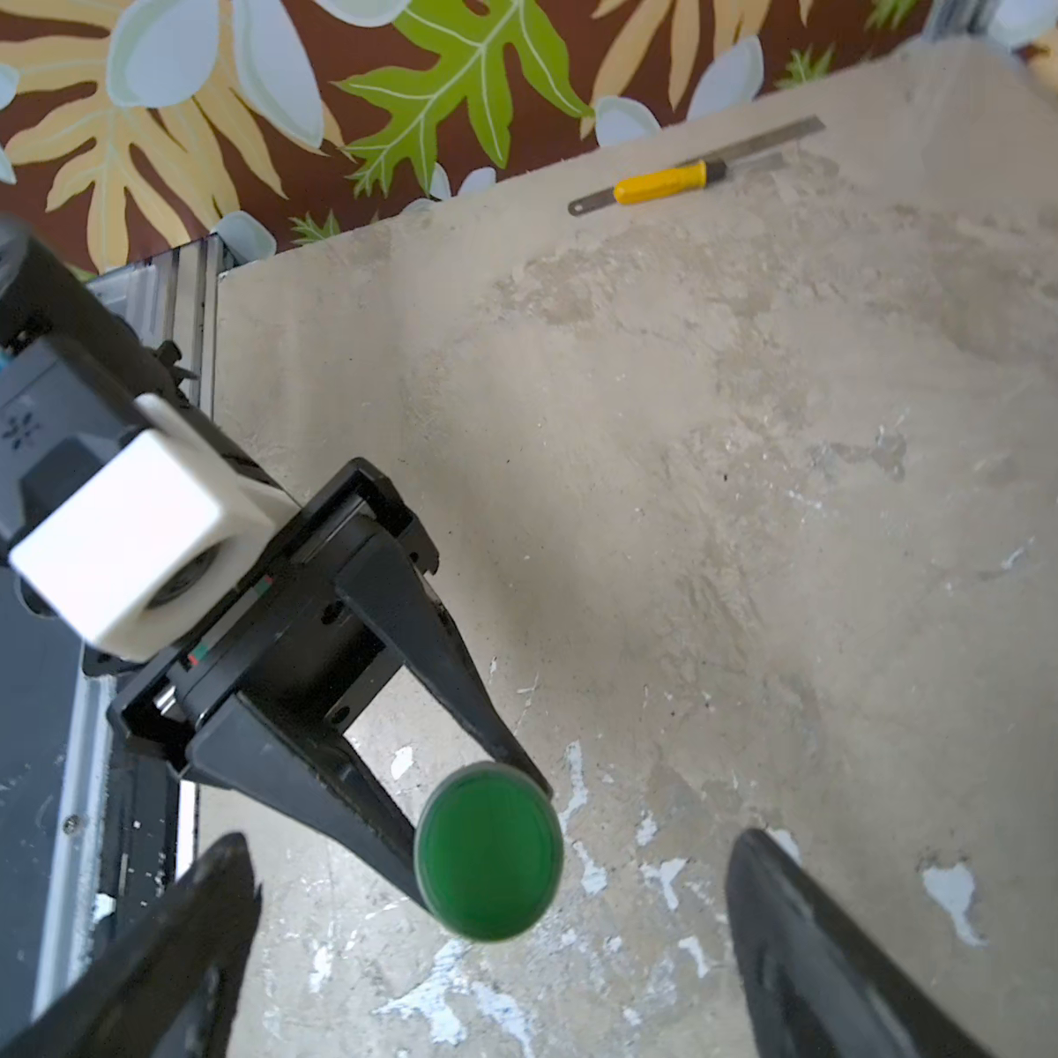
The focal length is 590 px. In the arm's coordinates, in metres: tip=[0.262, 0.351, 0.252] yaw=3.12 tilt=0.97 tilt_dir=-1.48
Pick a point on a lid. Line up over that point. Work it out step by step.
Lid: pixel (488, 865)
Going straight down, the gripper lands at: (516, 870)
Offset right in the picture: about -0.006 m
Offset up in the picture: about 0.001 m
Picture right, in the arm's axes = (cos(yaw), sin(yaw)) = (cos(3.12), sin(3.12)) = (-1.000, 0.022)
Picture up, in the arm's axes = (-sin(yaw), cos(yaw)) = (-0.022, -1.000)
Move = offset right * picture right + offset up * picture up = -0.006 * (-1.000, 0.022) + 0.001 * (-0.022, -1.000) = (0.006, -0.001) m
Goal = tip + move = (0.262, 0.351) + (0.006, -0.001) = (0.268, 0.350) m
Length of the move = sqrt(0.006^2 + (-0.001)^2) = 0.006 m
Lined up before moving (within 0.02 m)? 0.006 < 0.02, so yes
